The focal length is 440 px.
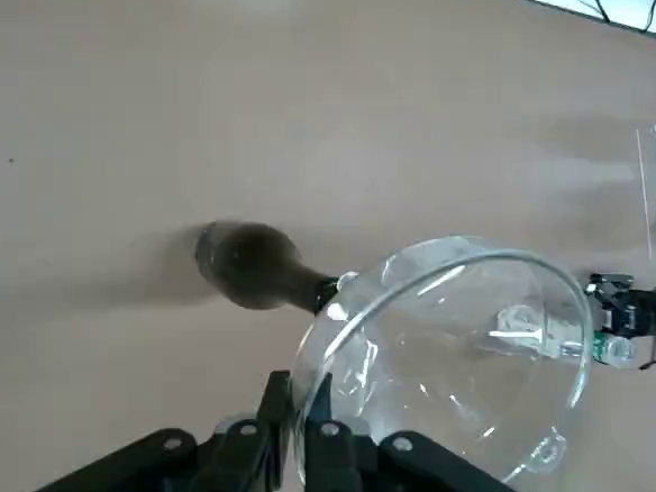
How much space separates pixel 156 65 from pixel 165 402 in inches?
15.63

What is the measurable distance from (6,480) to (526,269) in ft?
1.861

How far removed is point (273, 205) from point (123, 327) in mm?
232

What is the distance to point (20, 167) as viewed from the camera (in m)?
0.446

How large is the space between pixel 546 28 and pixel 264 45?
1.668ft

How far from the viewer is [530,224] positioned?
76.5 cm

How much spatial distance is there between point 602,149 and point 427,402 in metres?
0.844

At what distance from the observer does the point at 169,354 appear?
1.714 ft

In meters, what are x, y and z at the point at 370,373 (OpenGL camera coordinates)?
(0.017, -0.050, -0.170)

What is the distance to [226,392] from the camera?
55.6 cm

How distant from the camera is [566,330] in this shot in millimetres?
179

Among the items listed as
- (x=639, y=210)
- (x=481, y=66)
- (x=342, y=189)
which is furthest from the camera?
(x=639, y=210)

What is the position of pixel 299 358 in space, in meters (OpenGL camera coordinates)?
(-0.009, -0.035, -0.136)

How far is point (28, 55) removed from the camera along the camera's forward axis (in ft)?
1.450

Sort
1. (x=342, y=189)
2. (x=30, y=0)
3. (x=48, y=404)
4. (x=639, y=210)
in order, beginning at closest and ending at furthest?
(x=30, y=0) → (x=48, y=404) → (x=342, y=189) → (x=639, y=210)

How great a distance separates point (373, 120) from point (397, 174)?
0.277 feet

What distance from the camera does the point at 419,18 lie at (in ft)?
2.089

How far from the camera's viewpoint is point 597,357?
666 millimetres

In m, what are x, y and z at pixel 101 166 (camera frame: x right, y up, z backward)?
(-0.249, 0.087, -0.477)

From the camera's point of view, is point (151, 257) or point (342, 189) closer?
point (151, 257)

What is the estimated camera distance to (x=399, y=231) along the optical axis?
64.9 cm

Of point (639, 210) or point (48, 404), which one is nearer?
point (48, 404)

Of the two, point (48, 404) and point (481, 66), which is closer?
point (48, 404)
